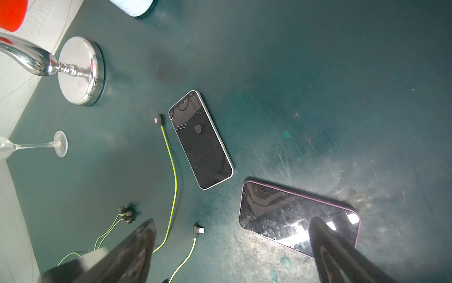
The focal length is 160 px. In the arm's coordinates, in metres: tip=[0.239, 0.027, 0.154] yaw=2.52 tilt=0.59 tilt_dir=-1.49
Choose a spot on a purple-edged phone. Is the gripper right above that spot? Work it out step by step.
Purple-edged phone: pixel (278, 211)
Going straight down, the gripper lands at: (271, 173)
Gap right in the picture ≈ 0.011 m
Gap up in the picture ≈ -0.049 m
Picture right, in the arm's axes = (cos(yaw), sin(yaw)) = (cos(2.52), sin(2.52)) = (-0.813, 0.582)
Picture up, in the arm's axes = (-sin(yaw), cos(yaw)) = (-0.582, -0.813)
Move = gap right × picture right + gap up × picture up = 0.011 × (-0.813, 0.582) + (-0.049) × (-0.582, -0.813) = (0.020, 0.046) m
Goal = tip + move = (0.239, 0.027) + (0.020, 0.046) = (0.259, 0.073) m
Length of the move = √(0.020² + 0.046²) = 0.050 m
Lined up (within 0.02 m)? 0.050 ≥ 0.02, so no
